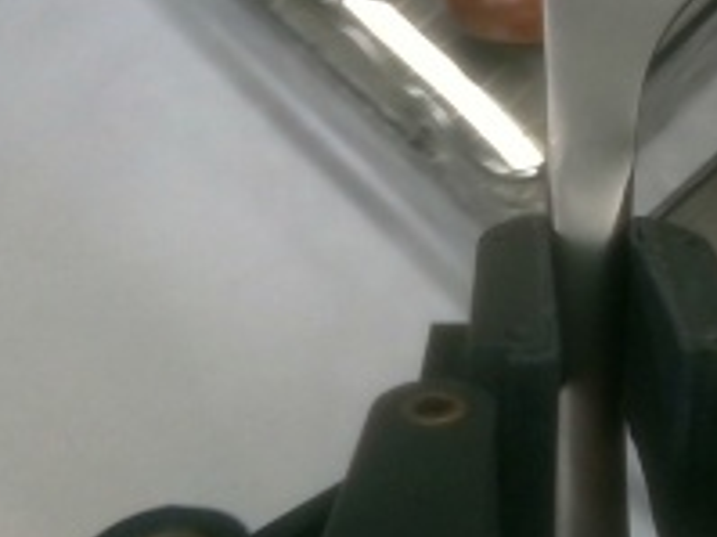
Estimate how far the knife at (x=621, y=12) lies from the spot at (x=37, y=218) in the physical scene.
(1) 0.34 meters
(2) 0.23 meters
(2)
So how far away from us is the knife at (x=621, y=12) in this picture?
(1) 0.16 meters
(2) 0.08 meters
(2)
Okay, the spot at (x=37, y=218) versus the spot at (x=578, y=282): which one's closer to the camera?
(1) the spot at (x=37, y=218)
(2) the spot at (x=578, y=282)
(2)
